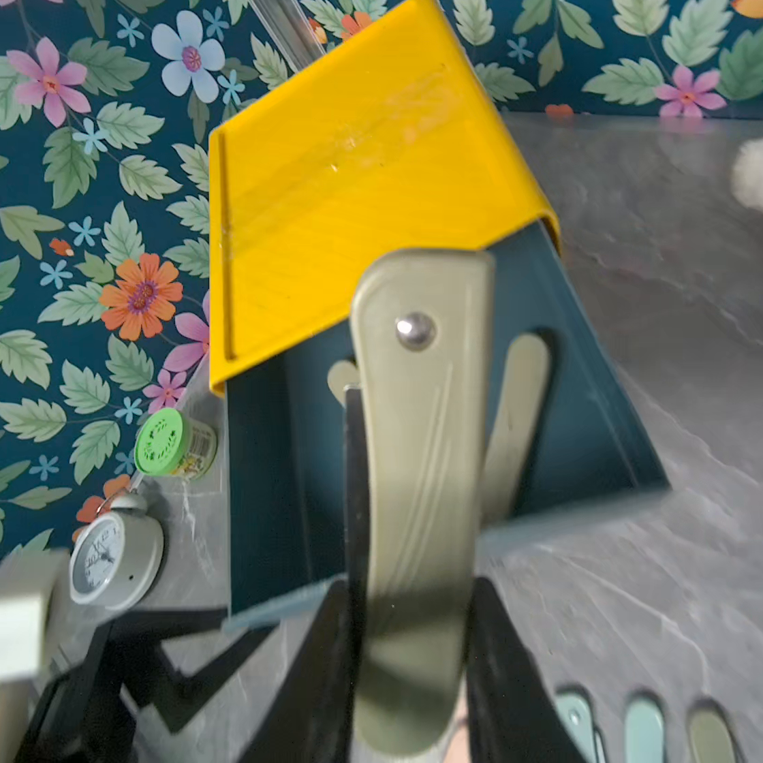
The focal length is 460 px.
How about the small alarm clock, does it exceed 2.2 inches across? Answer yes or no.
yes
If I'm looking through this camera, how far away is the green-lidded jar? Roughly is fine.
19 inches
